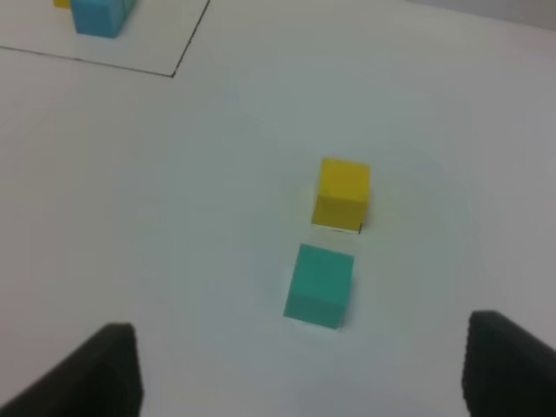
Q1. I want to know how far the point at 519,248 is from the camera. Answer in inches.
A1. 17.3

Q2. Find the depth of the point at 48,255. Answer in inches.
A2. 15.5

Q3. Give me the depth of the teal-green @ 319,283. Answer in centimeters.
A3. 35.7

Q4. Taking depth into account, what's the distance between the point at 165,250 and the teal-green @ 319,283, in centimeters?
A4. 12.6

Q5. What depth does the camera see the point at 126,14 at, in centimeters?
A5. 57.6

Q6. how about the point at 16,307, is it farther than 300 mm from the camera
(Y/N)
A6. Y

